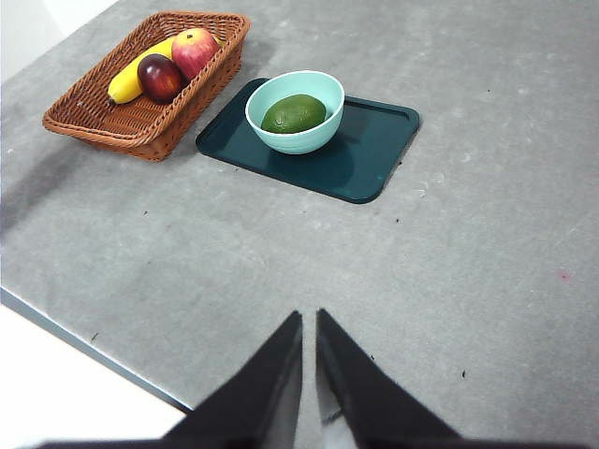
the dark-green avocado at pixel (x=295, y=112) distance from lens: 50.1 cm
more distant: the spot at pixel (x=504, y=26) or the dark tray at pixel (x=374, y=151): the spot at pixel (x=504, y=26)
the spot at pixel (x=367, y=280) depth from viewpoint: 41.3 cm
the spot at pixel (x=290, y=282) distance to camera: 42.4 cm
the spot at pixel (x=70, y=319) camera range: 44.0 cm
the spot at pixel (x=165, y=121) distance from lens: 51.7 cm
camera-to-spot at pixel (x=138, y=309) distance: 43.4 cm
